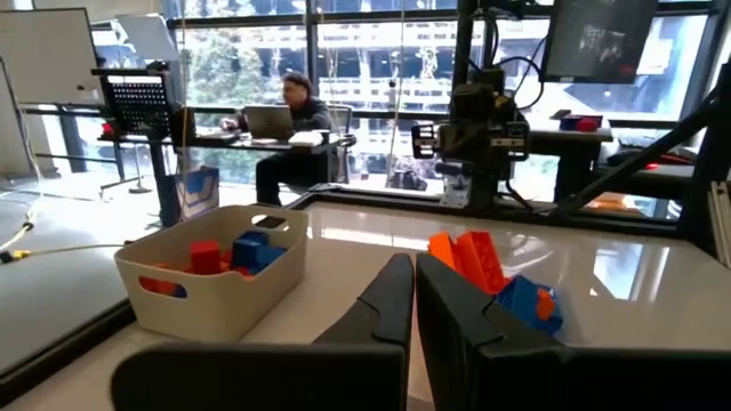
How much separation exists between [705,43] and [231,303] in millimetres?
3964

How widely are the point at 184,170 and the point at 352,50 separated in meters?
1.676

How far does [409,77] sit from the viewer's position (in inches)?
121.16

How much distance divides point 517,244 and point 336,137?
6.536 feet

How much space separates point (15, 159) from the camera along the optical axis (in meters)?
3.989

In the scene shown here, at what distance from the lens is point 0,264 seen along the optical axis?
2.339 m

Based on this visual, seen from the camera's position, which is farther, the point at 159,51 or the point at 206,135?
the point at 159,51

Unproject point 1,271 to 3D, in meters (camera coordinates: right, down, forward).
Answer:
(-2.243, 0.379, 2.240)

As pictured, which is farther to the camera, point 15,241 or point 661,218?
point 15,241

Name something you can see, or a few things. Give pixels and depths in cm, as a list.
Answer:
- person (307, 113): 276.7 cm

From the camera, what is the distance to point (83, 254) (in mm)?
2481

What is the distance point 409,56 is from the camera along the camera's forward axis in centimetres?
303.9

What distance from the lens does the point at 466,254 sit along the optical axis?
357mm

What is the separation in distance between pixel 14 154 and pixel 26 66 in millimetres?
1202

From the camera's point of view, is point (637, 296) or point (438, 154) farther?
point (438, 154)

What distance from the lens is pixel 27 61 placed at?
3325 millimetres

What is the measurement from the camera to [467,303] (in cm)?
7.4

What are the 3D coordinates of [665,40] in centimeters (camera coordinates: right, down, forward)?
(236.0, -134.3, 291.0)
